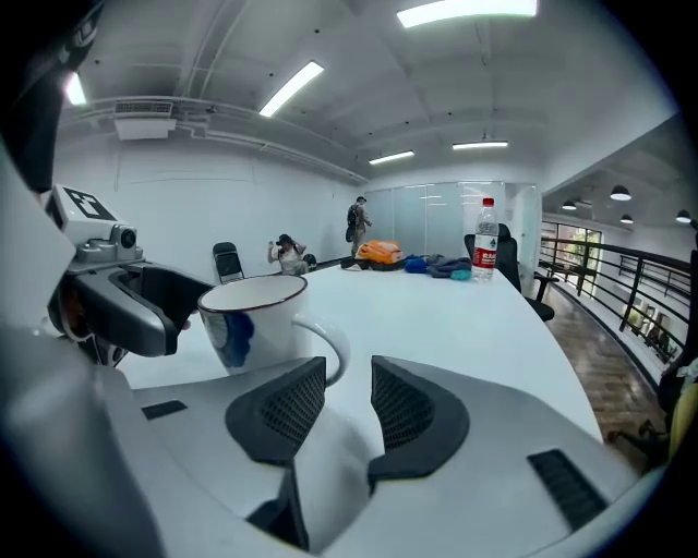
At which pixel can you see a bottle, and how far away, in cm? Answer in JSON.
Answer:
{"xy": [483, 253], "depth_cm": 36.9}

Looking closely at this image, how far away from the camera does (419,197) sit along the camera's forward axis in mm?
4400

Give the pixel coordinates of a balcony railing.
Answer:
[634, 293]

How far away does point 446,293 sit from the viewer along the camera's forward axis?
1.105ft

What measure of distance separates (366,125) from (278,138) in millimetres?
2229

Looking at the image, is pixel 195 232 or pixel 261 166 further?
pixel 261 166

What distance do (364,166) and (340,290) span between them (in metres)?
6.158

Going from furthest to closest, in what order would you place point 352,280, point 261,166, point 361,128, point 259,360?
point 361,128 → point 261,166 → point 352,280 → point 259,360

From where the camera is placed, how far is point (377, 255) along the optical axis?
0.557 m

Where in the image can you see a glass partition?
(458, 213)

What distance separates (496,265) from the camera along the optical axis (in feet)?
3.692

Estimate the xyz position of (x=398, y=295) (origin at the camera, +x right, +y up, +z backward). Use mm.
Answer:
(114, -45, -350)

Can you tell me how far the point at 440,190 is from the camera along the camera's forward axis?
157.19 inches

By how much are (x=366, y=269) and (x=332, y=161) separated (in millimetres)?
4740

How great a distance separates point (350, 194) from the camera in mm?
5277

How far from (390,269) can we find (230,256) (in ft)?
10.864

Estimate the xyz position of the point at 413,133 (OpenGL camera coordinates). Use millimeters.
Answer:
(1788, 3786, -3392)

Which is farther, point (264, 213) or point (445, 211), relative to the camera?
point (445, 211)

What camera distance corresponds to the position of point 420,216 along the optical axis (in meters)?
4.500

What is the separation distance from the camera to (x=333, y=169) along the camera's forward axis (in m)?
4.211
